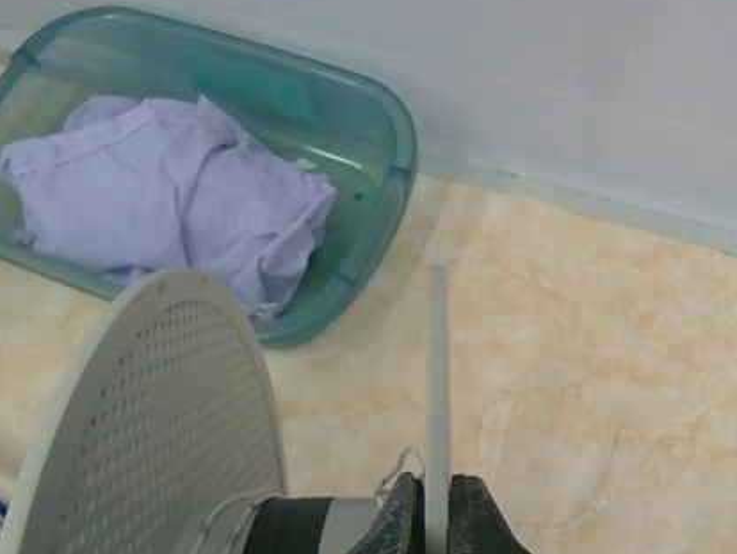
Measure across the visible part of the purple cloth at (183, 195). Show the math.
Real size ≈ 26.2 cm
Edge pixels: (8, 145), (321, 235)
Size in pixels = sqrt((321 - 8)^2 + (235 - 145)^2) = 326 px
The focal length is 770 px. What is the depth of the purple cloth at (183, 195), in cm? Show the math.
Depth = focal length * real size / size in pixels = 770 * 26.2 / 326 = 61.9 cm
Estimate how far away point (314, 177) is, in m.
0.626
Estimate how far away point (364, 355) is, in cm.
62.3
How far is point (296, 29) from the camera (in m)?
0.626
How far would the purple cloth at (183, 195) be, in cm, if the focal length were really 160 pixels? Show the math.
Depth = focal length * real size / size in pixels = 160 * 26.2 / 326 = 12.9 cm
